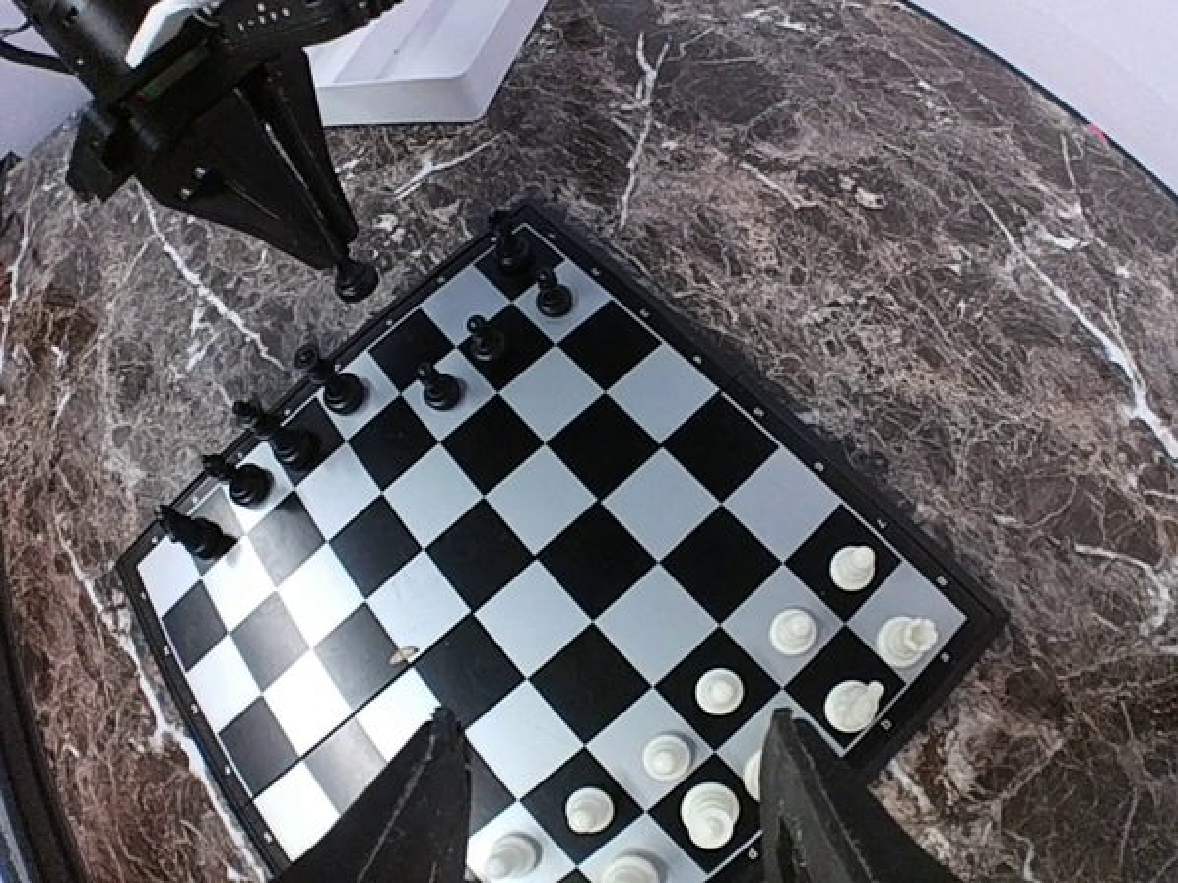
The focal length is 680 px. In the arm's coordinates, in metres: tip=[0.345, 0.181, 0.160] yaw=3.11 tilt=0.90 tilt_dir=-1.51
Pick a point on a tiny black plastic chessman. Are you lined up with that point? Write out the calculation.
Tiny black plastic chessman: at (444, 389)
Spot straight below the gripper: (658, 731)
Gap right in the picture ≈ -0.085 m
Gap up in the picture ≈ 0.132 m
Picture right, in the arm's axes = (cos(yaw), sin(yaw)) = (cos(3.11), sin(3.11)) = (-1.000, 0.032)
Picture up, in the arm's axes = (-sin(yaw), cos(yaw)) = (-0.032, -1.000)
Move = gap right × picture right + gap up × picture up = -0.085 × (-1.000, 0.032) + 0.132 × (-0.032, -1.000) = (0.081, -0.135) m
New position = tip + move = (0.345, 0.181) + (0.081, -0.135) = (0.426, 0.046) m
Distance to move = √(0.081² + (-0.135)²) = 0.157 m
Lined up (within 0.02 m)? 0.157 ≥ 0.02, so no
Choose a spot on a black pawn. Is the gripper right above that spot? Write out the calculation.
Black pawn: at (247, 479)
Spot straight below the gripper: (658, 731)
Gap right in the picture ≈ -0.176 m
Gap up in the picture ≈ 0.094 m
Picture right, in the arm's axes = (cos(yaw), sin(yaw)) = (cos(3.11), sin(3.11)) = (-1.000, 0.032)
Picture up, in the arm's axes = (-sin(yaw), cos(yaw)) = (-0.032, -1.000)
Move = gap right × picture right + gap up × picture up = -0.176 × (-1.000, 0.032) + 0.094 × (-0.032, -1.000) = (0.173, -0.100) m
New position = tip + move = (0.345, 0.181) + (0.173, -0.100) = (0.518, 0.081) m
Distance to move = √(0.173² + (-0.100)²) = 0.200 m
Lined up (within 0.02 m)? 0.200 ≥ 0.02, so no
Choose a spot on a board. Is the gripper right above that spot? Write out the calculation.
Board: at (536, 556)
Spot straight below the gripper: (658, 731)
Gap right in the picture ≈ -0.044 m
Gap up in the picture ≈ 0.064 m
Picture right, in the arm's axes = (cos(yaw), sin(yaw)) = (cos(3.11), sin(3.11)) = (-1.000, 0.032)
Picture up, in the arm's axes = (-sin(yaw), cos(yaw)) = (-0.032, -1.000)
Move = gap right × picture right + gap up × picture up = -0.044 × (-1.000, 0.032) + 0.064 × (-0.032, -1.000) = (0.042, -0.065) m
New position = tip + move = (0.345, 0.181) + (0.042, -0.065) = (0.387, 0.116) m
Distance to move = √(0.042² + (-0.065)²) = 0.077 m
Lined up (within 0.02 m)? 0.077 ≥ 0.02, so no
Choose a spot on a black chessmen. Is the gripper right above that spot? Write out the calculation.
Black chessmen: at (343, 389)
Spot straight below the gripper: (658, 731)
Gap right in the picture ≈ -0.133 m
Gap up in the picture ≈ 0.136 m
Picture right, in the arm's axes = (cos(yaw), sin(yaw)) = (cos(3.11), sin(3.11)) = (-1.000, 0.032)
Picture up, in the arm's axes = (-sin(yaw), cos(yaw)) = (-0.032, -1.000)
Move = gap right × picture right + gap up × picture up = -0.133 × (-1.000, 0.032) + 0.136 × (-0.032, -1.000) = (0.129, -0.140) m
New position = tip + move = (0.345, 0.181) + (0.129, -0.140) = (0.474, 0.041) m
Distance to move = √(0.129² + (-0.140)²) = 0.190 m
Lined up (within 0.02 m)? 0.190 ≥ 0.02, so no
